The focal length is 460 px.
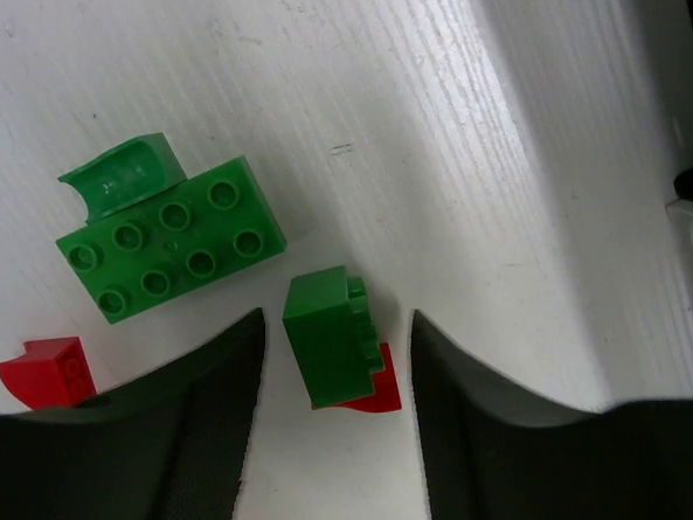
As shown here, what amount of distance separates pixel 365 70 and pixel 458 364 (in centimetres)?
8.9

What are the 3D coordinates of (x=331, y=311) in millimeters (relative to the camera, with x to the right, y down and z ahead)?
(-4, 14, 126)

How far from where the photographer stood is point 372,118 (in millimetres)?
140

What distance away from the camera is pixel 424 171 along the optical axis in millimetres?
146

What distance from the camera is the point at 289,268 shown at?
0.508ft

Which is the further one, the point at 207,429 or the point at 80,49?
the point at 80,49

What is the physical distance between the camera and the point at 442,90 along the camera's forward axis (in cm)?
13.8

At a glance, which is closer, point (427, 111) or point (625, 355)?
point (427, 111)

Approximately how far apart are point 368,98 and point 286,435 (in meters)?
0.126

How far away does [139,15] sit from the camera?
5.11 inches

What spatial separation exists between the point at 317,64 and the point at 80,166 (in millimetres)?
79

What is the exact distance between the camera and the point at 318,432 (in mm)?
177

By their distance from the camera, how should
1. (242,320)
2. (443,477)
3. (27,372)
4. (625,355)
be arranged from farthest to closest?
(625,355) → (27,372) → (242,320) → (443,477)

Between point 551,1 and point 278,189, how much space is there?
0.320 ft

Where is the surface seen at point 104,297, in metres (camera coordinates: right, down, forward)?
(-0.077, 0.012, 0.145)

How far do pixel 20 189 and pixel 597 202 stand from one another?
186mm

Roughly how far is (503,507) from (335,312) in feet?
0.245

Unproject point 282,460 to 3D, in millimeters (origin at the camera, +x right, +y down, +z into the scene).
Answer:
(-26, 80, 181)

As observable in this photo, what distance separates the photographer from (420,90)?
138mm

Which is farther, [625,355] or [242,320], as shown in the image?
[625,355]

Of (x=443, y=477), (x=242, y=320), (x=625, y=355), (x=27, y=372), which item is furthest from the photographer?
(x=625, y=355)

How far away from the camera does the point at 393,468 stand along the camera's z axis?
0.602ft

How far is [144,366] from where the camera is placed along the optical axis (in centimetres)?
16.5
